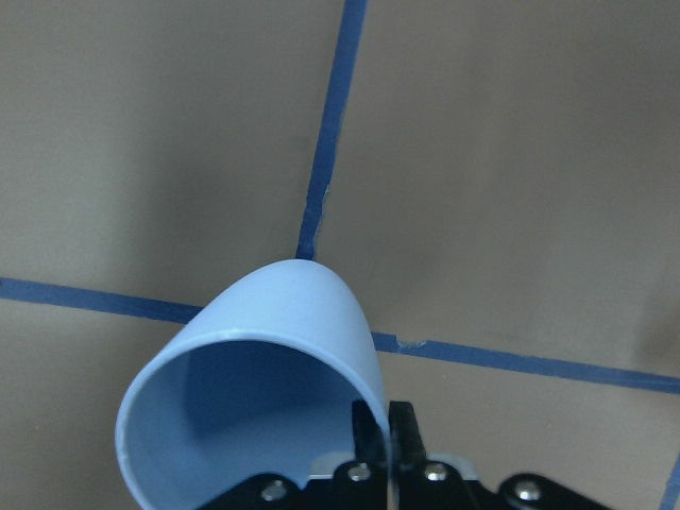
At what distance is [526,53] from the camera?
23.5cm

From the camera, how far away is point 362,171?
0.781ft

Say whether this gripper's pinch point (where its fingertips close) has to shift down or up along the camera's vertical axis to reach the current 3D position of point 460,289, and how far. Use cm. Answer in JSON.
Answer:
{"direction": "up", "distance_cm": 4.1}

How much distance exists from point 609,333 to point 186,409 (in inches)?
8.78

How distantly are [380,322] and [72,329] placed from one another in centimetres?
15.1

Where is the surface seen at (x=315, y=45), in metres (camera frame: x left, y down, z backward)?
(0.013, -0.096, -0.224)

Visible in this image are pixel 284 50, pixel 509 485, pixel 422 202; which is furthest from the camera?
pixel 422 202

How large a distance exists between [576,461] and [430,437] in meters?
0.09

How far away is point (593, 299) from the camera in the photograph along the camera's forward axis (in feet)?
0.87

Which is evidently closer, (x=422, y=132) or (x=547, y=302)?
(x=422, y=132)

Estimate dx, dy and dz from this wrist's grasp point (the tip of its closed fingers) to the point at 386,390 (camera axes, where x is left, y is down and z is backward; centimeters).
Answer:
(-1.1, 1.4, -10.3)

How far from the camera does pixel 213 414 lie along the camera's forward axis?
0.19 metres

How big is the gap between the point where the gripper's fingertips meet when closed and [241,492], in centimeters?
6.5

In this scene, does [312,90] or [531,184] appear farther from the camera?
[531,184]

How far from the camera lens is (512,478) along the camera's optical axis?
0.359 ft

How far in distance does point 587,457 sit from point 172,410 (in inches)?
9.42

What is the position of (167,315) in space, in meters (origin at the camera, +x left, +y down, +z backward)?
(0.086, 0.029, -0.242)

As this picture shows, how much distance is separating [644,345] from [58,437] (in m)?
0.32

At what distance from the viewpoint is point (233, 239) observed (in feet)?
0.78

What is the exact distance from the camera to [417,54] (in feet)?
0.75

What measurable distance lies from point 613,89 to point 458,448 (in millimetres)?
204

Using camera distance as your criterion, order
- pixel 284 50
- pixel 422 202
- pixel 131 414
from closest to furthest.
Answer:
pixel 131 414
pixel 284 50
pixel 422 202

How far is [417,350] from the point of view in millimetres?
260

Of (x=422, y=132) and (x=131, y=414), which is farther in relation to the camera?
(x=422, y=132)

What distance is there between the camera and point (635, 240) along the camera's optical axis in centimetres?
26.0

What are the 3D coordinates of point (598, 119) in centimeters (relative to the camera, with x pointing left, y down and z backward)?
(-12.7, -6.8, -24.5)

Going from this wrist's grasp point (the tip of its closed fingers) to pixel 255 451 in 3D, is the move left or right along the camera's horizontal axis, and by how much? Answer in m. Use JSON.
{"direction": "left", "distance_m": 0.044}
